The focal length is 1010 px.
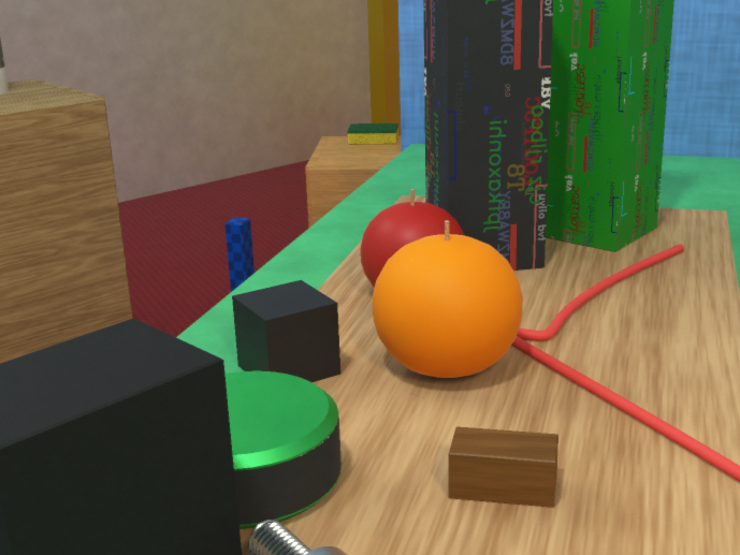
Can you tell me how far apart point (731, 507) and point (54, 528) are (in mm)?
269

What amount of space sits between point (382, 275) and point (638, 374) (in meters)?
0.147

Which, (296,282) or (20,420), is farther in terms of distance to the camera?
(296,282)

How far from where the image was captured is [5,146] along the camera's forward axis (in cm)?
148.6

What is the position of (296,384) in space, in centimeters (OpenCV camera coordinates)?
(-3.3, 4.9, 45.9)

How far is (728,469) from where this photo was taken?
1.432 feet

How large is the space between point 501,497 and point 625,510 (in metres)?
0.052

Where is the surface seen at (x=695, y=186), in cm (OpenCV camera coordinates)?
(28.3, -7.9, 87.5)

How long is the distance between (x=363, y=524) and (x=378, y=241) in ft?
0.770

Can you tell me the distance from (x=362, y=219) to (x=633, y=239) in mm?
214

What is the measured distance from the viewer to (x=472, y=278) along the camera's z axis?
50.2 cm

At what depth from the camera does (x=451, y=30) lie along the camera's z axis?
62.6 cm

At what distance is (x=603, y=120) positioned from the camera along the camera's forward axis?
695 millimetres

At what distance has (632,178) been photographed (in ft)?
2.343

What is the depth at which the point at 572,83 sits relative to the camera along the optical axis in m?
0.701

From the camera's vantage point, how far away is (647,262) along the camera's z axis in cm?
68.3

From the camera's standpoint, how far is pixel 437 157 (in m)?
0.684

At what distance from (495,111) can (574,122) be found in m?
0.088

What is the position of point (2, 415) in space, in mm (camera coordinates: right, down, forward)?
(-115, 43, 317)
